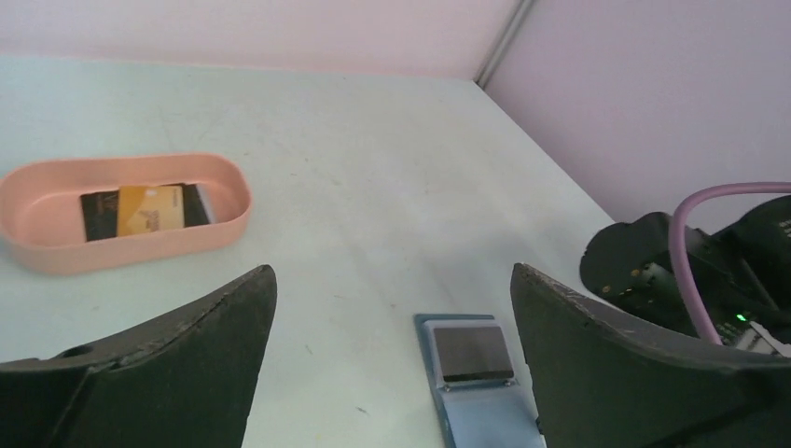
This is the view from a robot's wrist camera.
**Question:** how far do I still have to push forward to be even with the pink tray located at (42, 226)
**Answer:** Approximately 13.5 cm

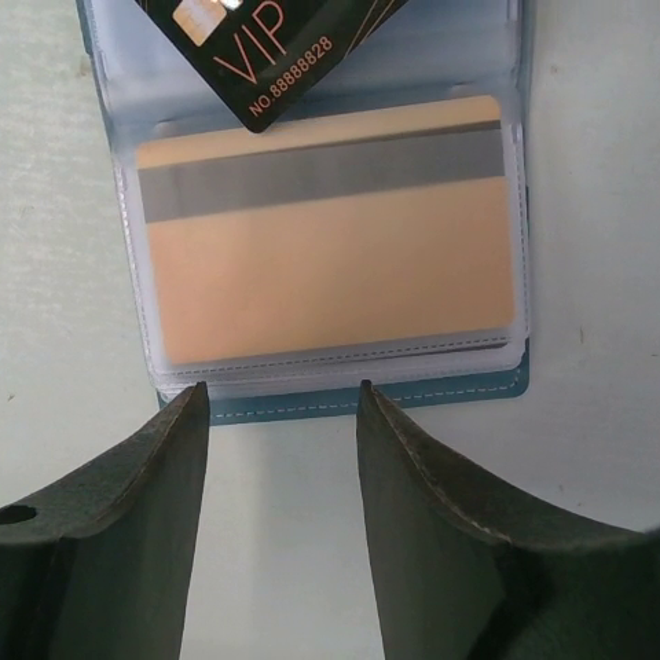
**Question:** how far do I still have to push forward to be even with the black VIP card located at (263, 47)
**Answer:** Approximately 4.0 cm

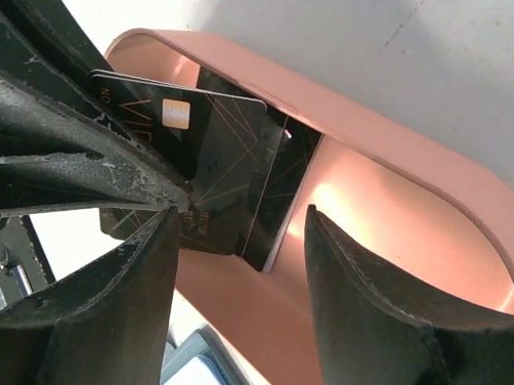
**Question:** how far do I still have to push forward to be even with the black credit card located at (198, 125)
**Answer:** Approximately 2.2 cm

